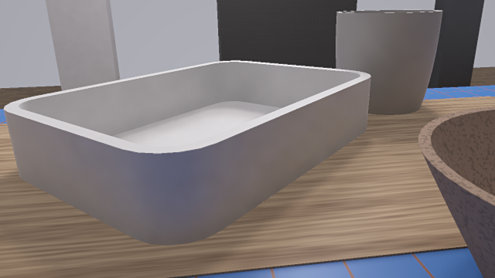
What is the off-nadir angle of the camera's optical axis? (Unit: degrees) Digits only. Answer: 71
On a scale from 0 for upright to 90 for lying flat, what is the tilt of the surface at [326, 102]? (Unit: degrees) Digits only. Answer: 0
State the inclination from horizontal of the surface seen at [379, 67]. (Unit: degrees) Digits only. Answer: 86
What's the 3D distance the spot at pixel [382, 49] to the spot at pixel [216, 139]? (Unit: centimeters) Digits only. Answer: 22.0
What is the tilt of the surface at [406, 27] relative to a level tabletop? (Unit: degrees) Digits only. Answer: 90
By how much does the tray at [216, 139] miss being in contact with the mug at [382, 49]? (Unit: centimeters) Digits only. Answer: 2.1
